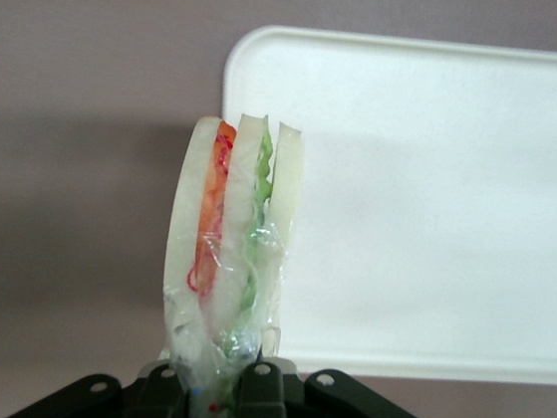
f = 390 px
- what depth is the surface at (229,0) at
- 10.0 inches
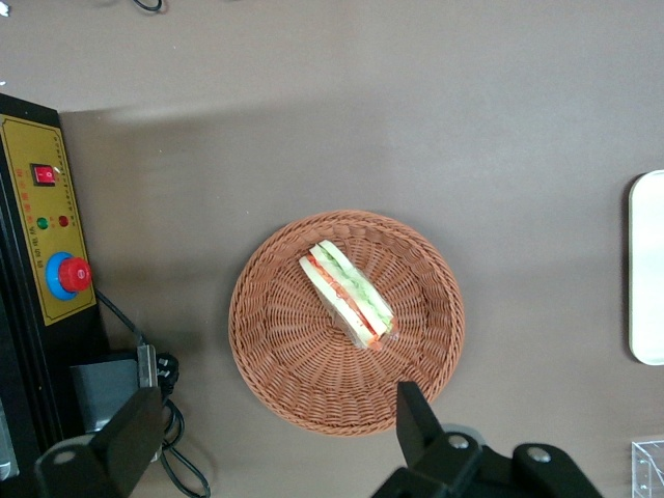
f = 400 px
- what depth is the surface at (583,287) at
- 21.5 inches
